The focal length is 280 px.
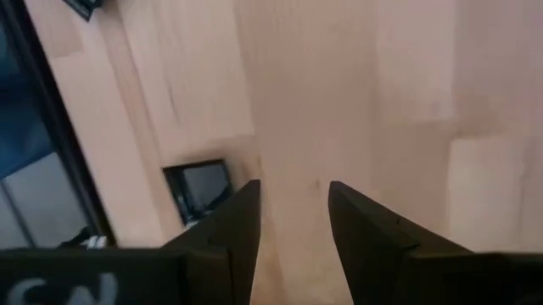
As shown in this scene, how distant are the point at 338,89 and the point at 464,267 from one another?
167mm

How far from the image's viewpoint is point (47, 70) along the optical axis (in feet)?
0.845

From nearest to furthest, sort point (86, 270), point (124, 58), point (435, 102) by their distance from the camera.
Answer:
1. point (86, 270)
2. point (435, 102)
3. point (124, 58)

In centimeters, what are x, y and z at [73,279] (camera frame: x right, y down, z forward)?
(-2.5, 1.6, 3.5)

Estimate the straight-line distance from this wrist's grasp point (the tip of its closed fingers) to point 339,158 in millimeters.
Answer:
113

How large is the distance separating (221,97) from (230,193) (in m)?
0.083

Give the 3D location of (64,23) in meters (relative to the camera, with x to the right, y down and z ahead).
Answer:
(-0.178, -0.112, 0.235)

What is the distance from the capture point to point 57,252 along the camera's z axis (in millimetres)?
36

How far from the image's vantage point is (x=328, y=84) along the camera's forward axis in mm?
197

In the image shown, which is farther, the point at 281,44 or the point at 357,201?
the point at 281,44

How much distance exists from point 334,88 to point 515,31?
4.25 inches

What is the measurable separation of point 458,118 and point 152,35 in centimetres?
23.4

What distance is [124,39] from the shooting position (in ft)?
0.741

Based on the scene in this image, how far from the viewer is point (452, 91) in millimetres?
179

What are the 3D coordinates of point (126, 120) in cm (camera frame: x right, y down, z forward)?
(-13.2, -2.9, 25.1)

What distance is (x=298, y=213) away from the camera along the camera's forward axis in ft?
0.779

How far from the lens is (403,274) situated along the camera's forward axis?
59mm

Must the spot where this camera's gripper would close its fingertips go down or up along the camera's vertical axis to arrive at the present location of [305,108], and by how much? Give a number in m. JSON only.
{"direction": "up", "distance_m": 0.052}

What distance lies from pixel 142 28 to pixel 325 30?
5.67 inches

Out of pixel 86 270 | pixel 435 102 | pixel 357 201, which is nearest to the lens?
pixel 86 270

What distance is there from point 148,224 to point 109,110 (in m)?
0.121

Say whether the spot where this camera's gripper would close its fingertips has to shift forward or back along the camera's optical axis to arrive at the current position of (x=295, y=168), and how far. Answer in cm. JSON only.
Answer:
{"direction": "forward", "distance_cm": 11.5}

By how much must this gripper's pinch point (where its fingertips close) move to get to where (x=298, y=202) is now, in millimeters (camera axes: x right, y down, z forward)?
(13, 24, 125)

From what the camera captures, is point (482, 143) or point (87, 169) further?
point (87, 169)

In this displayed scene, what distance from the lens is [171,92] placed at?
0.231 metres

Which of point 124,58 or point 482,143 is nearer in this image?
point 482,143

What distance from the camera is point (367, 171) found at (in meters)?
0.211
